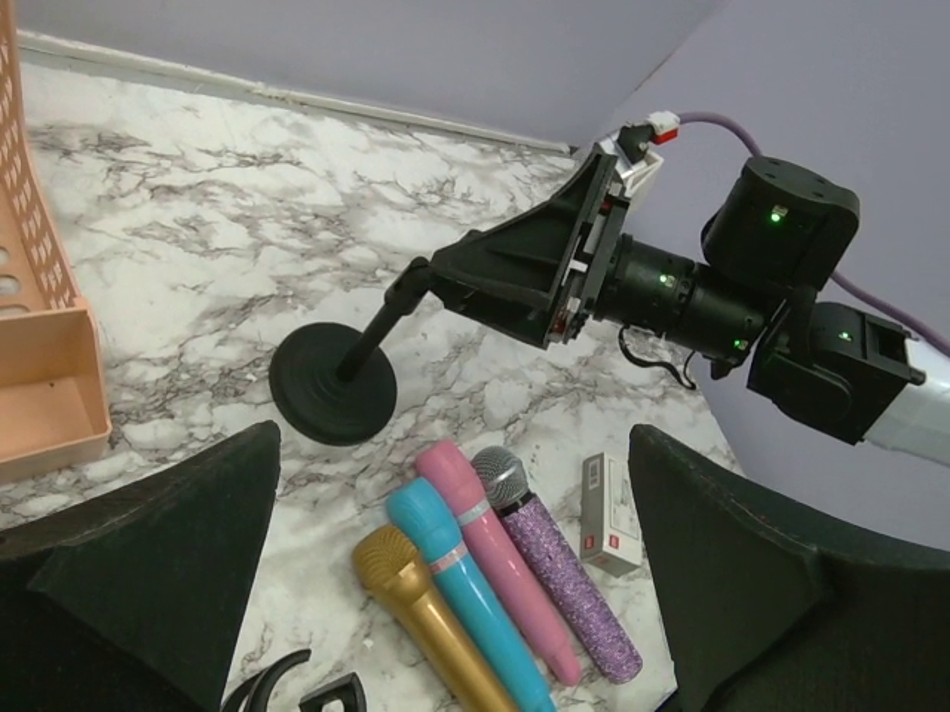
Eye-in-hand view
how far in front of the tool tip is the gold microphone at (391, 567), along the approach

7.3cm

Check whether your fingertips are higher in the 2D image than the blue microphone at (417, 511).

Yes

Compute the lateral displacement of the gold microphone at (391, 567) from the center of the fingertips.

Left 5.7cm

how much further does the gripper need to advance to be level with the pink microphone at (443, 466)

16.5cm

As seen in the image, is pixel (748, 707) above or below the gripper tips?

Below

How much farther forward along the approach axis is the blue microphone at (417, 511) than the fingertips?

12.1cm

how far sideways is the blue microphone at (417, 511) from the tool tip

Left 4.1cm

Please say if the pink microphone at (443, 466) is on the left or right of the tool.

Left

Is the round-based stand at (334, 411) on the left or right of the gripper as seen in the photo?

Left

